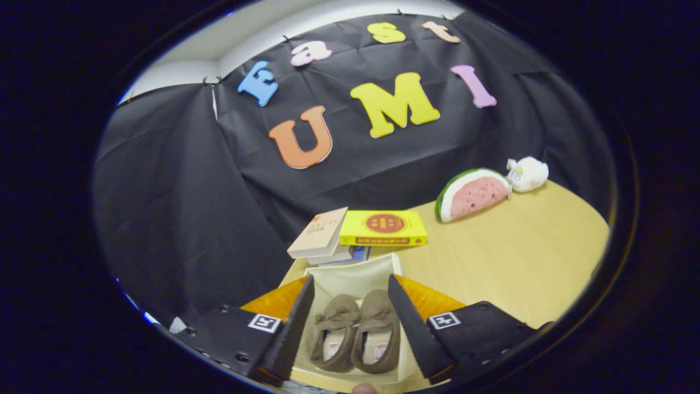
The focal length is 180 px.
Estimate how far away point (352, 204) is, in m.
0.921
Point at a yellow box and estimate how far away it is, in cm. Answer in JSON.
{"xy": [373, 227], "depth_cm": 54.9}
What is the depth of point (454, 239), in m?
0.472
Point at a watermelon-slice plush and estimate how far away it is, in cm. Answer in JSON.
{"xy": [479, 186], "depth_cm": 49.8}
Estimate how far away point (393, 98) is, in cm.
69.3
